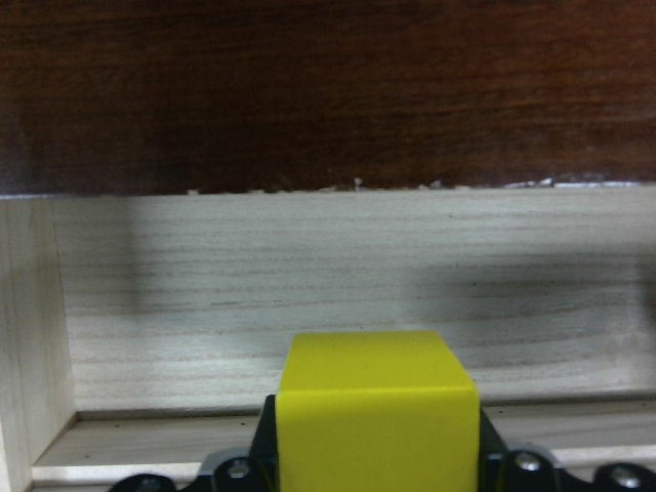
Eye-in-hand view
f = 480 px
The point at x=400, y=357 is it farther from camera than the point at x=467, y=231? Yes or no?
no

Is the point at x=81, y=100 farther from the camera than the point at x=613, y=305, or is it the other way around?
the point at x=613, y=305

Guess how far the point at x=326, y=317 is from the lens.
227 millimetres

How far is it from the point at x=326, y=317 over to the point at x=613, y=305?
137 millimetres

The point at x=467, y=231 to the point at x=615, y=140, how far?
95 millimetres

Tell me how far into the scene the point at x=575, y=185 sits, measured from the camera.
131 millimetres

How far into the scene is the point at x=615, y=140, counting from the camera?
130 millimetres

